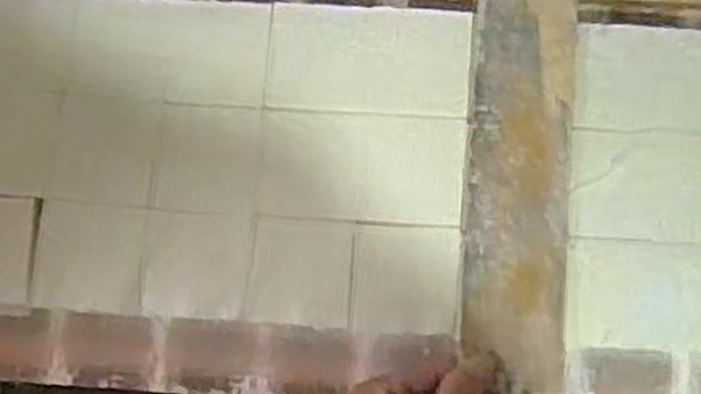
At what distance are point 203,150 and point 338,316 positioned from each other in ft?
0.462

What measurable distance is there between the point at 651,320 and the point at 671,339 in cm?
1.8

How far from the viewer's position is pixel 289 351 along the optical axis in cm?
61.2

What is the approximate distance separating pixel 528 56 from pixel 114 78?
276 mm

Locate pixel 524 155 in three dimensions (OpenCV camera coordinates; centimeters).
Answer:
(11.2, -2.7, 58.7)

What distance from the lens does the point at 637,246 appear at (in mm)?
583

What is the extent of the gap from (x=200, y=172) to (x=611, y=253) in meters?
0.270

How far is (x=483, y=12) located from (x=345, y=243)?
17.6 cm

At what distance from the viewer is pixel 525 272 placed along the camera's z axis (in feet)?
1.877

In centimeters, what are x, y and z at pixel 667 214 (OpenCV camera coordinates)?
(20.4, 1.1, 58.5)

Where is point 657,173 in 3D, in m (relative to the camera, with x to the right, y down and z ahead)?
(0.197, -0.015, 0.585)

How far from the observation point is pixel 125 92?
2.046 ft

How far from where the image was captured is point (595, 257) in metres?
0.577

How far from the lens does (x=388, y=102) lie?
602 mm

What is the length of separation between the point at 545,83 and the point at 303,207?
0.175 metres

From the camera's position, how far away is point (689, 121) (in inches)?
22.97

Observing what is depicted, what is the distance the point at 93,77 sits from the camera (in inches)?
24.72

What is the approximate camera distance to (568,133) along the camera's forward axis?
58.6 cm
